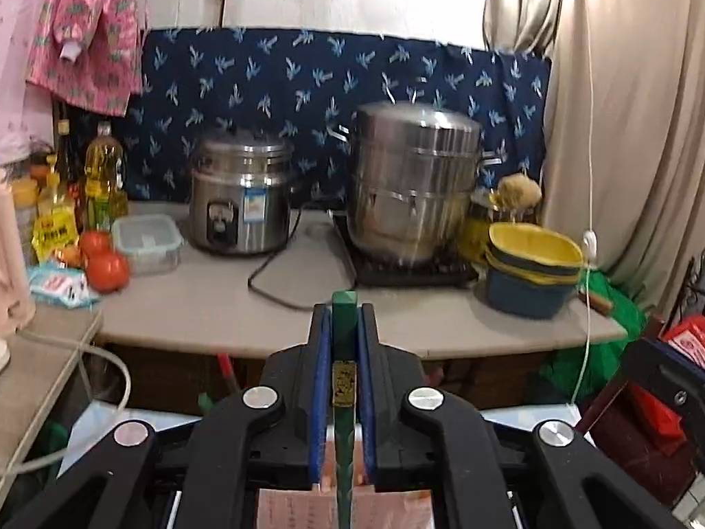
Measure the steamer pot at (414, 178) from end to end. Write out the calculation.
True size ≈ 33.0 cm
Endpoints: (408, 103), (435, 255)
Apparent size = √((435 - 408)² + (255 - 103)²) = 154 px
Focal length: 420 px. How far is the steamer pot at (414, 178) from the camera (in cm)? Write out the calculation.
Depth = focal length · true size / apparent size = 420 · 33.0 / 154 = 90.0 cm
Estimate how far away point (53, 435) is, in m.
0.44
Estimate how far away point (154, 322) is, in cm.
66.4
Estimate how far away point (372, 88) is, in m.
1.13
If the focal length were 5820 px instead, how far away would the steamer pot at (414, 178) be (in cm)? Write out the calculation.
Depth = focal length · true size / apparent size = 5820 · 33.0 / 154 = 1247.1 cm
